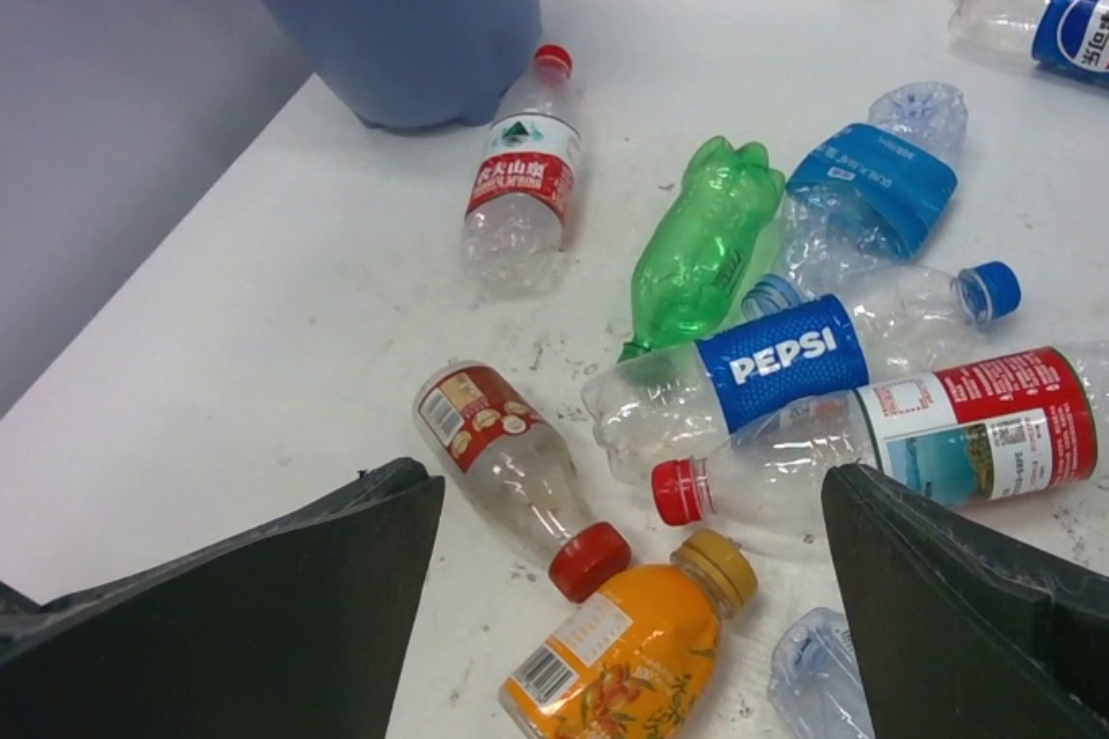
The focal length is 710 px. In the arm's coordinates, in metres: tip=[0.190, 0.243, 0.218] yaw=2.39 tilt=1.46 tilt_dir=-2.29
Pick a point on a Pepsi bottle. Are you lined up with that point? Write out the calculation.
Pepsi bottle: at (782, 357)
Spot straight below the gripper: (752, 676)
Gap right in the picture ≈ 0.034 m
Gap up in the picture ≈ 0.137 m
Picture right, in the arm's axes = (cos(yaw), sin(yaw)) = (cos(2.39), sin(2.39)) = (-0.731, 0.683)
Picture up, in the arm's axes = (-sin(yaw), cos(yaw)) = (-0.683, -0.731)
Move = gap right × picture right + gap up × picture up = 0.034 × (-0.731, 0.683) + 0.137 × (-0.683, -0.731) = (-0.118, -0.077) m
Target = tip + move = (0.190, 0.243) + (-0.118, -0.077) = (0.072, 0.166) m
Length of the move = √((-0.118)² + (-0.077)²) = 0.141 m
Lined up (within 0.02 m)? 0.141 ≥ 0.02, so no
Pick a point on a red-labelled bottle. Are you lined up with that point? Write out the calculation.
Red-labelled bottle: at (935, 428)
Spot straight below the gripper: (752, 676)
Gap right in the picture ≈ 0.093 m
Gap up in the picture ≈ 0.085 m
Picture right, in the arm's axes = (cos(yaw), sin(yaw)) = (cos(2.39), sin(2.39)) = (-0.731, 0.683)
Picture up, in the arm's axes = (-sin(yaw), cos(yaw)) = (-0.683, -0.731)
Move = gap right × picture right + gap up × picture up = 0.093 × (-0.731, 0.683) + 0.085 × (-0.683, -0.731) = (-0.126, 0.001) m
Target = tip + move = (0.190, 0.243) + (-0.126, 0.001) = (0.064, 0.244) m
Length of the move = √((-0.126)² + 0.001²) = 0.126 m
Lined up (within 0.02 m)? 0.126 ≥ 0.02, so no
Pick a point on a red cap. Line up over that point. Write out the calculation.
Red cap: at (590, 562)
Spot straight below the gripper: (752, 676)
Gap right in the picture ≈ -0.068 m
Gap up in the picture ≈ 0.048 m
Picture right, in the arm's axes = (cos(yaw), sin(yaw)) = (cos(2.39), sin(2.39)) = (-0.731, 0.683)
Picture up, in the arm's axes = (-sin(yaw), cos(yaw)) = (-0.683, -0.731)
Move = gap right × picture right + gap up × picture up = -0.068 × (-0.731, 0.683) + 0.048 × (-0.683, -0.731) = (0.017, -0.082) m
Target = tip + move = (0.190, 0.243) + (0.017, -0.082) = (0.207, 0.161) m
Length of the move = √(0.017² + (-0.082)²) = 0.084 m
Lined up to begin with (within 0.02 m)? 0.084 ≥ 0.02, so no
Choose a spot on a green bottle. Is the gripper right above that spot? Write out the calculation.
Green bottle: at (702, 236)
Spot straight below the gripper: (752, 676)
Gap right in the picture ≈ -0.003 m
Gap up in the picture ≈ 0.230 m
Picture right, in the arm's axes = (cos(yaw), sin(yaw)) = (cos(2.39), sin(2.39)) = (-0.731, 0.683)
Picture up, in the arm's axes = (-sin(yaw), cos(yaw)) = (-0.683, -0.731)
Move = gap right × picture right + gap up × picture up = -0.003 × (-0.731, 0.683) + 0.230 × (-0.683, -0.731) = (-0.155, -0.170) m
Target = tip + move = (0.190, 0.243) + (-0.155, -0.170) = (0.035, 0.073) m
Length of the move = √((-0.155)² + (-0.170)²) = 0.230 m
Lined up (within 0.02 m)? 0.230 ≥ 0.02, so no
